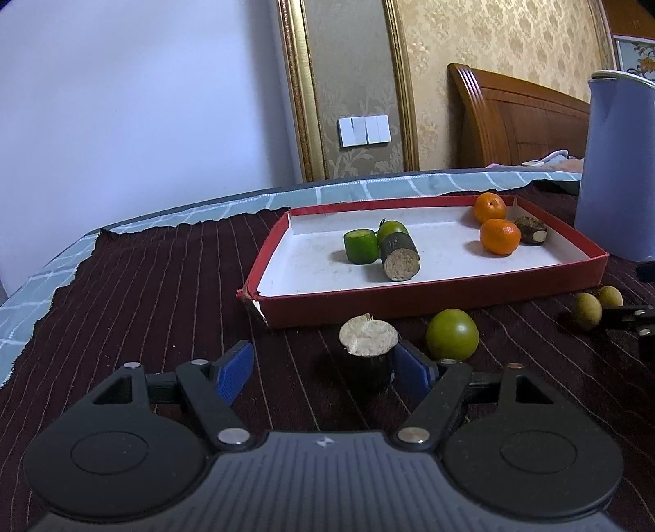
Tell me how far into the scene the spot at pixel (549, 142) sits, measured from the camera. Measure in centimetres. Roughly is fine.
Close to 110 centimetres.

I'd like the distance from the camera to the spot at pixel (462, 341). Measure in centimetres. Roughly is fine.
Around 17 centimetres.

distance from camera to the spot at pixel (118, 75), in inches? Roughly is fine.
Maybe 25 inches.

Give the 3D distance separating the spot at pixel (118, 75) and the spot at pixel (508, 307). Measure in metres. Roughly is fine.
Roughly 1.09 metres in a straight line.

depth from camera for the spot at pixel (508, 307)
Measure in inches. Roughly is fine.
It's roughly 8 inches from the lens.

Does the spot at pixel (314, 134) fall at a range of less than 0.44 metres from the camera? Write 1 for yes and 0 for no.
0

